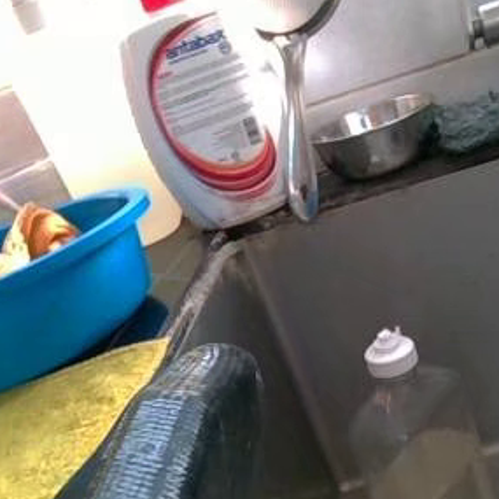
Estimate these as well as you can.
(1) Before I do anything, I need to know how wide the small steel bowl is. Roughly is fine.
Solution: 7cm.
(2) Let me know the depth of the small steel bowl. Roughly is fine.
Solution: 44cm.
